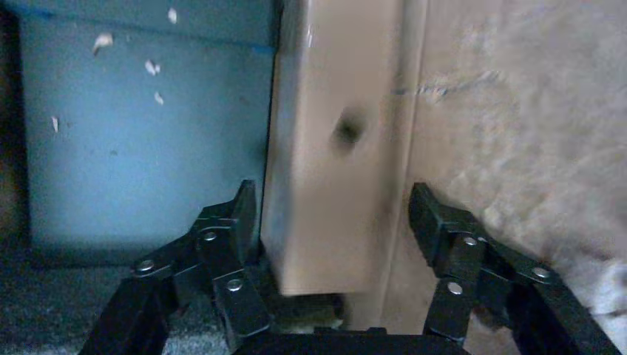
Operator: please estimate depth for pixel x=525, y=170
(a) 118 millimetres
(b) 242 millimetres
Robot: a
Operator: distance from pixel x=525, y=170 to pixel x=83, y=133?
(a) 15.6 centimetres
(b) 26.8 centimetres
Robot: b
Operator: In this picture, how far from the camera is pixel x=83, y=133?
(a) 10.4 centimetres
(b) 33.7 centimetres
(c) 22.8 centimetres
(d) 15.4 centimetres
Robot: c
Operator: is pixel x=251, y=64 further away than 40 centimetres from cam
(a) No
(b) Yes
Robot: a
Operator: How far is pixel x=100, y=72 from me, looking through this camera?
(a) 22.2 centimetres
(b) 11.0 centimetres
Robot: a
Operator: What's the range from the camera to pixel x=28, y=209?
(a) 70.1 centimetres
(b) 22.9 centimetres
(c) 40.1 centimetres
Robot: b
